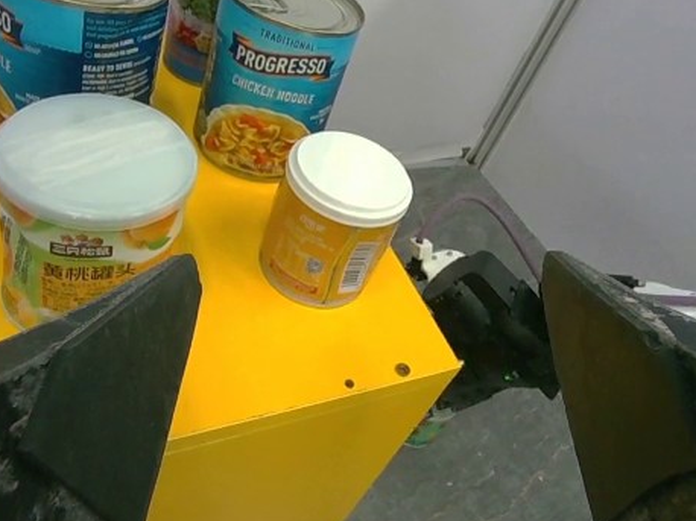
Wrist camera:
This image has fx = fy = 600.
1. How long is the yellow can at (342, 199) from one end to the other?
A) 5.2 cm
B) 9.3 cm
B)
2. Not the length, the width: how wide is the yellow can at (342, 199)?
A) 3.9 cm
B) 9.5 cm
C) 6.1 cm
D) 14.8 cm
C)
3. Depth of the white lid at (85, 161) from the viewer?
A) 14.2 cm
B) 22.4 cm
B)
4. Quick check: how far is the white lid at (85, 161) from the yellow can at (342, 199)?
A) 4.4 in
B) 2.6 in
A)
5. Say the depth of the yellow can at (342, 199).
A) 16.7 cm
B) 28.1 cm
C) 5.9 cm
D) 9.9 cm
B)
